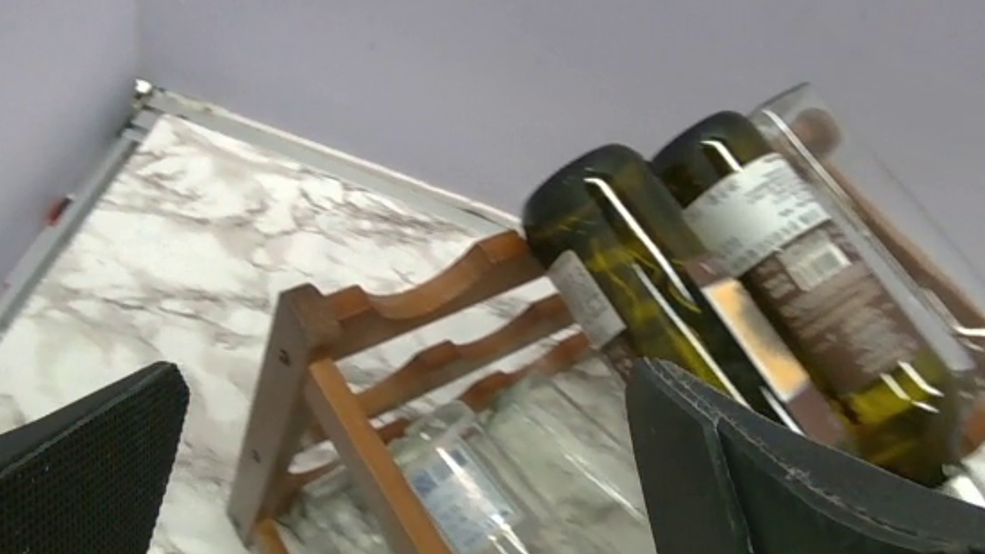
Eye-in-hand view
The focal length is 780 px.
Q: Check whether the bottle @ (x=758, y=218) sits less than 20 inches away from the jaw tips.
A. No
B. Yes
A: B.
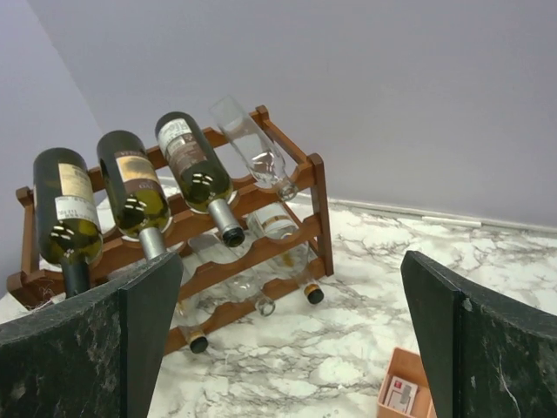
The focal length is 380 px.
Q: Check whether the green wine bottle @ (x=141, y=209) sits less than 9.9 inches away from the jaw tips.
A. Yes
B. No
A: B.
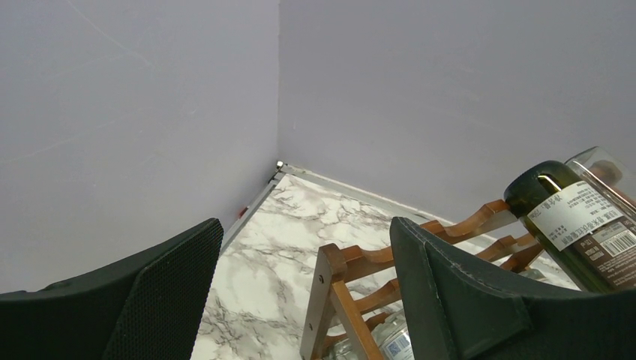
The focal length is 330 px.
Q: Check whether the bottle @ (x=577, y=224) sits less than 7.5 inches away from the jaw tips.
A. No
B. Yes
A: A.
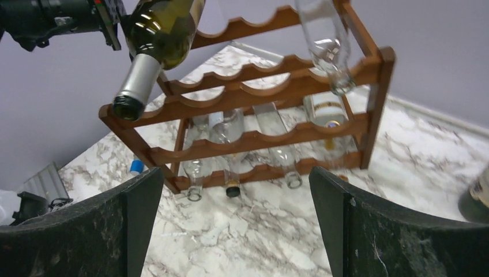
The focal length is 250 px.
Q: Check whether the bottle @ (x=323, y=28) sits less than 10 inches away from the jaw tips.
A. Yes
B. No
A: B.
